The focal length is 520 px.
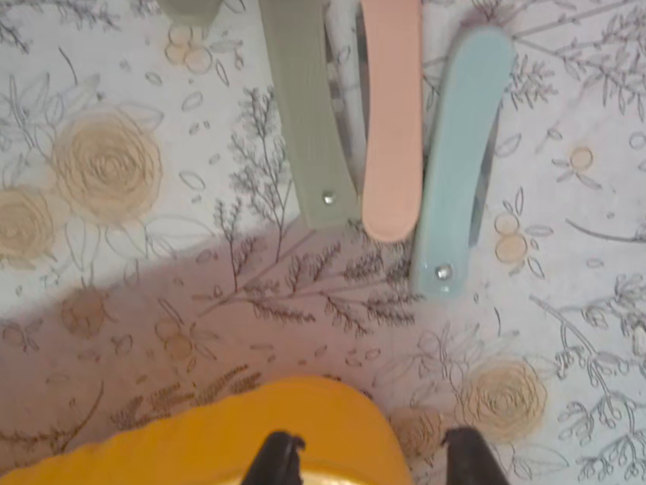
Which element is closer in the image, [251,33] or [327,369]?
[251,33]

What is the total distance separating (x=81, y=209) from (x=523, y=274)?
17.3 cm

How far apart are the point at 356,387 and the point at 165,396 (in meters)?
0.078

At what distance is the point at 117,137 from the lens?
194mm

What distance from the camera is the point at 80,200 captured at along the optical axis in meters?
0.202

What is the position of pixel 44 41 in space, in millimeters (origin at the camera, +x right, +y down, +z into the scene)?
(-97, -66, 185)

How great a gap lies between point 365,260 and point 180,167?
0.078 meters

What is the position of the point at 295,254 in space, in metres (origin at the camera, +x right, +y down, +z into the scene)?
(-0.010, 0.003, 0.207)

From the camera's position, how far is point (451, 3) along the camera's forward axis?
0.175 meters

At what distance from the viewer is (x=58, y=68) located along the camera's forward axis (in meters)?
0.187

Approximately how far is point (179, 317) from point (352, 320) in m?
0.069

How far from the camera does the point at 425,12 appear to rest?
0.581 ft

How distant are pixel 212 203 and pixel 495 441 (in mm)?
153

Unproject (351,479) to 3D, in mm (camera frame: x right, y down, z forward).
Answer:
(9, 62, 156)

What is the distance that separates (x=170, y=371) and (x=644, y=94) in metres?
0.213

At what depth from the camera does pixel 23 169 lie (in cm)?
20.0

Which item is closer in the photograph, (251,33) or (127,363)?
(251,33)

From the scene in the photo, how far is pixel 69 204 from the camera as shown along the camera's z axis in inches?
8.00

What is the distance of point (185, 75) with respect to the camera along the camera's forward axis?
18.6 centimetres

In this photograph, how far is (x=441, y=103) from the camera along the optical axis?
0.591 ft
